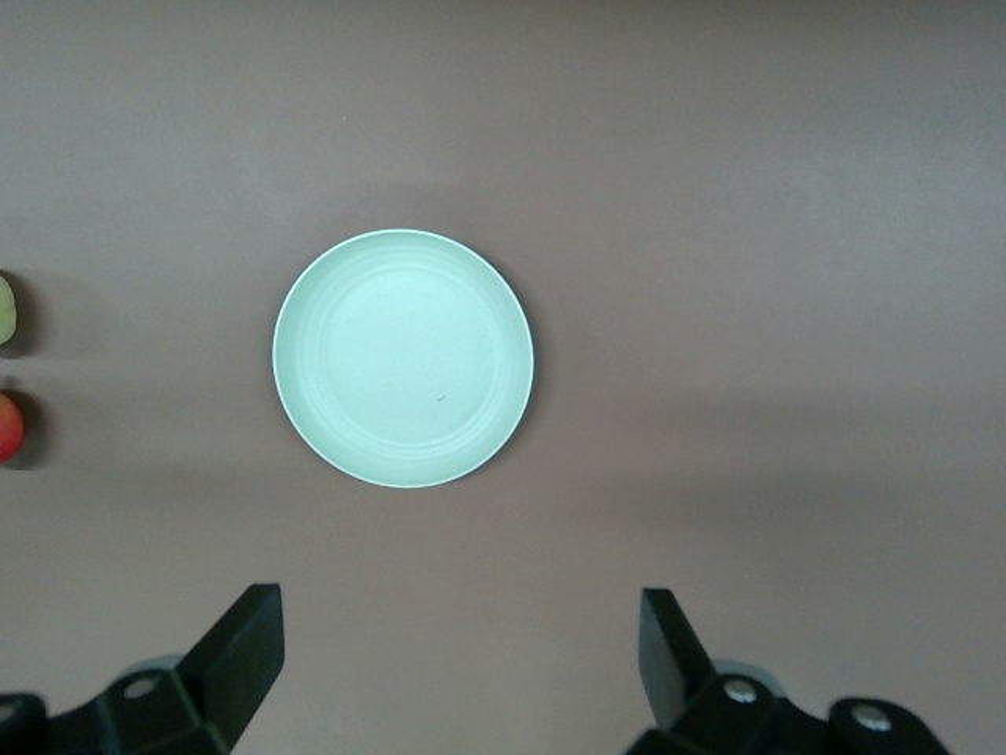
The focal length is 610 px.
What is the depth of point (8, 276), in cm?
54.8
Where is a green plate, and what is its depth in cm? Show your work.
Pixel: (403, 353)
Edge pixels: (272, 358), (532, 358)
Size in the image = 532 - 272 = 260 px
Real size ≈ 22.6 cm
Distance from the camera = focal length · real size / size in the image = 610 · 22.6 / 260 = 53.0 cm
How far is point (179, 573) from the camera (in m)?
0.59
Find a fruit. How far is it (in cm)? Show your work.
Pixel: (11, 420)
Edge pixels: (12, 401), (12, 455)
Size in the image = 455 - 401 = 54 px
Real size ≈ 4.8 cm
Distance from the camera = focal length · real size / size in the image = 610 · 4.8 / 54 = 54.2 cm
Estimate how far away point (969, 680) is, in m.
0.58
